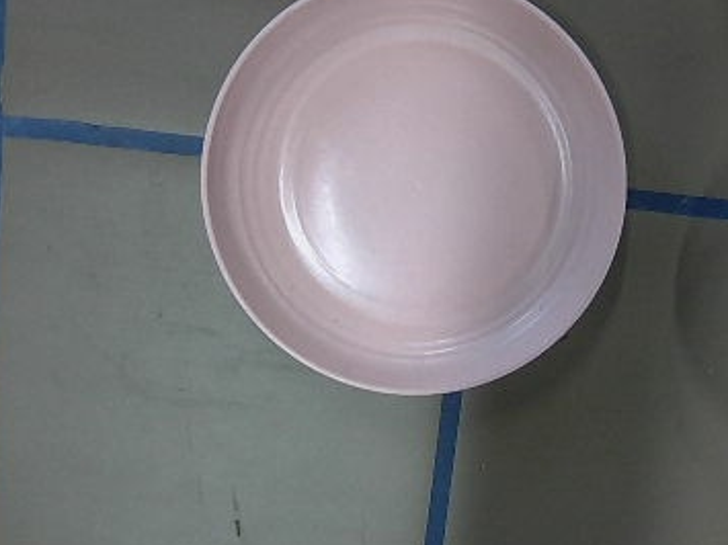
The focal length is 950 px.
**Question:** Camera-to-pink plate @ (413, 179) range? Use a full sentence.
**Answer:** The depth of the pink plate @ (413, 179) is 474 mm.

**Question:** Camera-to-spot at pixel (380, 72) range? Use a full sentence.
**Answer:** The depth of the spot at pixel (380, 72) is 468 mm.

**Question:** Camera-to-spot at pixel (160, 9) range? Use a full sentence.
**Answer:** The depth of the spot at pixel (160, 9) is 475 mm.

